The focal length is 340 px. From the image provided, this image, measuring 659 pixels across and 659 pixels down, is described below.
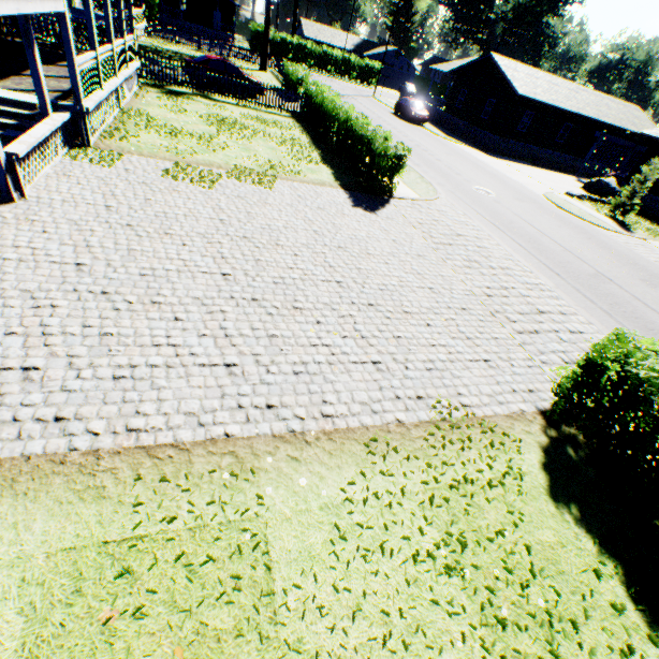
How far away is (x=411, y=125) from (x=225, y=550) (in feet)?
120

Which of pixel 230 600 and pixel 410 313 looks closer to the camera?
pixel 230 600

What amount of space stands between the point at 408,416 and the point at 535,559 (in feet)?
7.37

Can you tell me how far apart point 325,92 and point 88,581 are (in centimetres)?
2329

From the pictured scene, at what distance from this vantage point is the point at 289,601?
10.8ft

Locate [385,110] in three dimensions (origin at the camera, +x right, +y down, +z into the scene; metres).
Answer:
(5.94, -23.09, 36.14)

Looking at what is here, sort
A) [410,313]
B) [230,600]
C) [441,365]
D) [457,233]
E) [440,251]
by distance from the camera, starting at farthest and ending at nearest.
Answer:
1. [457,233]
2. [440,251]
3. [410,313]
4. [441,365]
5. [230,600]

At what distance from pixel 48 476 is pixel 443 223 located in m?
12.7

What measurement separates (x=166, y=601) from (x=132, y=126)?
1495 cm

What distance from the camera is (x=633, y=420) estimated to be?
4918 mm

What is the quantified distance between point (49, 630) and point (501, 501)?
496cm

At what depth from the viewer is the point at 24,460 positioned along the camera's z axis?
3.63m

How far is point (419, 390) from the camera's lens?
5.88 m

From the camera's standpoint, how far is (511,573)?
156 inches

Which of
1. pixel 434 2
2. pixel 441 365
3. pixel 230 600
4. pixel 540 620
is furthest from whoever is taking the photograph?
pixel 434 2

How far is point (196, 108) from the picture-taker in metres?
16.9

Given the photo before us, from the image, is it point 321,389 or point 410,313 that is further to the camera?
point 410,313

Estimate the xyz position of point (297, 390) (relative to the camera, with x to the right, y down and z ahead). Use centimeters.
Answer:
(-48, 92, 524)

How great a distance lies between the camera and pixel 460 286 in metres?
9.25

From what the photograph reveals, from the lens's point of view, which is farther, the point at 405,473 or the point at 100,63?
the point at 100,63

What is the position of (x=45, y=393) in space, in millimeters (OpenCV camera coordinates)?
(-3511, 790, 4241)

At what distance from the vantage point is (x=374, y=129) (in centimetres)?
1464

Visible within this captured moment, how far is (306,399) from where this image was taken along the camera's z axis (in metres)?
5.14
